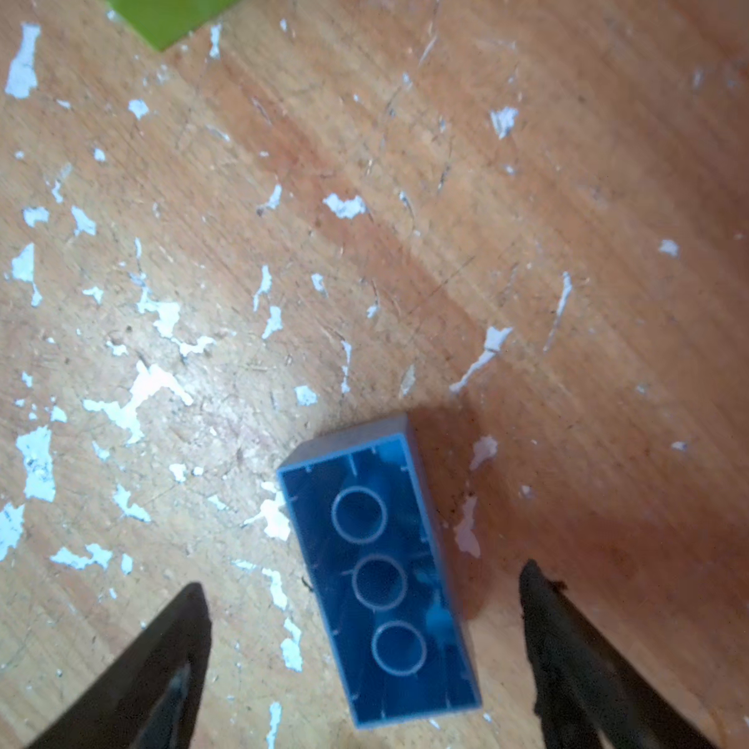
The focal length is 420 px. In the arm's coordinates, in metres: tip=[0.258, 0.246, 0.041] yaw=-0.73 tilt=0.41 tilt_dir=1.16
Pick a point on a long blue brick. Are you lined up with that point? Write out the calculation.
Long blue brick: pixel (382, 583)
Spot straight below the gripper: (368, 602)
Error right in the image ≈ 0.002 m
Error up in the image ≈ 0.003 m
Image right, in the arm's axes = (cos(yaw), sin(yaw)) = (cos(-0.73), sin(-0.73)) = (0.745, -0.667)
Image up, in the arm's axes = (-sin(yaw), cos(yaw)) = (0.667, 0.745)
Move = error right × image right + error up × image up = 0.002 × (0.745, -0.667) + 0.003 × (0.667, 0.745) = (0.003, 0.001) m
Goal = tip + move = (0.258, 0.246) + (0.003, 0.001) = (0.261, 0.247) m
Length of the move = √(0.003² + 0.001²) = 0.003 m
Lined up (within 0.02 m)? 0.003 < 0.02, so yes
